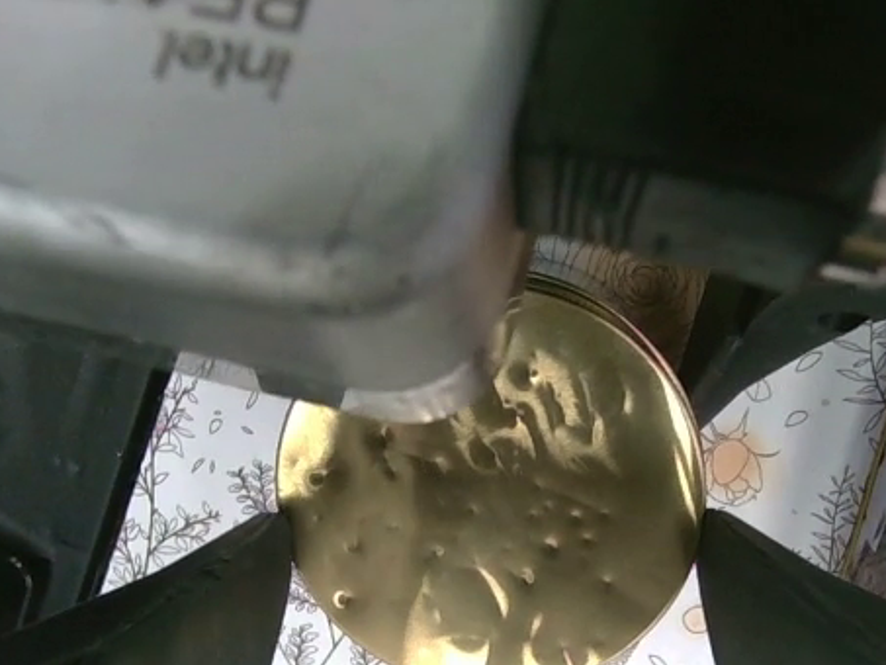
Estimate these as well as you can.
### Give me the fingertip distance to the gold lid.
The gap between the jaw tips and the gold lid is about 0.4 cm.

